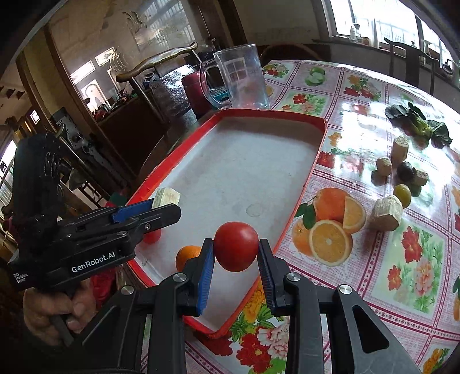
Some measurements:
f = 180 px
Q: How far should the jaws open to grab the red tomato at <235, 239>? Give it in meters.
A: Around 0.029m across.
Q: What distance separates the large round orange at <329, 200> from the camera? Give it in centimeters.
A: Looks like 17.7cm.
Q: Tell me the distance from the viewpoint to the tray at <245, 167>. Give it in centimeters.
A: About 24.2cm from the camera.
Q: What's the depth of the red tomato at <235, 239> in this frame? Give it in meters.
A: Estimated at 0.107m.
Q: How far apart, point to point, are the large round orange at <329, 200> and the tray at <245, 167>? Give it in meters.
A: It's about 0.121m.
